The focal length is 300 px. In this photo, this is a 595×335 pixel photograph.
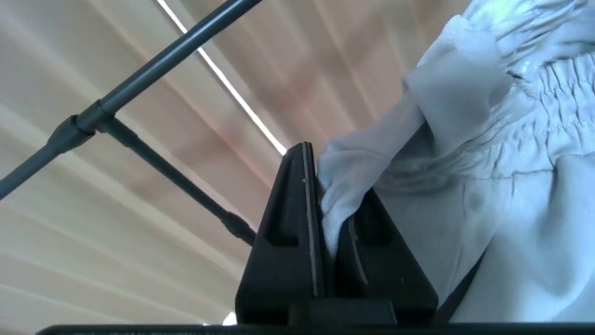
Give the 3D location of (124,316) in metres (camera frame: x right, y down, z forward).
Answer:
(-0.653, 0.580, 1.154)

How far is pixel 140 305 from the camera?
113.5 cm

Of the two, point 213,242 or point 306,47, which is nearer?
point 306,47

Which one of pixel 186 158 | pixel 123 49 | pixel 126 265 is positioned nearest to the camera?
pixel 123 49

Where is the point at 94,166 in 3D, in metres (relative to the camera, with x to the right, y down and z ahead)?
(-0.480, 0.000, 0.725)

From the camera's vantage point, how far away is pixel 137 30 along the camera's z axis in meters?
0.572

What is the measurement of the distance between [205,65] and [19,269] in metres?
0.851

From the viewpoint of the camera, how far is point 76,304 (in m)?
1.046

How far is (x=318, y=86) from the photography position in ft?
2.348

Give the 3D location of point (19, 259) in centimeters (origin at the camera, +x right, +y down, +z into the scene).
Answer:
(-78.6, 26.8, 86.3)

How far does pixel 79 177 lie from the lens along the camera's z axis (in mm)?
767

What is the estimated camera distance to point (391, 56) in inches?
27.86

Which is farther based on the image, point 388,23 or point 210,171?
point 210,171

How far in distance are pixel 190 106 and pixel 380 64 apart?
0.463 meters

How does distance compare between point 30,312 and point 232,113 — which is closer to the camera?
point 232,113

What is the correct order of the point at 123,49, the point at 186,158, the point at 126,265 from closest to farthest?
the point at 123,49 → the point at 186,158 → the point at 126,265

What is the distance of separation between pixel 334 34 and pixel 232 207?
1.795 feet

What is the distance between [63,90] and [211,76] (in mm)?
292

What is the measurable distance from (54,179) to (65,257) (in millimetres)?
295

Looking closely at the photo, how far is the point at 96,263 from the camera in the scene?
94.6 cm

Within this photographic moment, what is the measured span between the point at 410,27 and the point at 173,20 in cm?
49.6

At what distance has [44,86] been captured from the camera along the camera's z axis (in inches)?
23.25

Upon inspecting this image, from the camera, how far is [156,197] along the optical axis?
834 mm
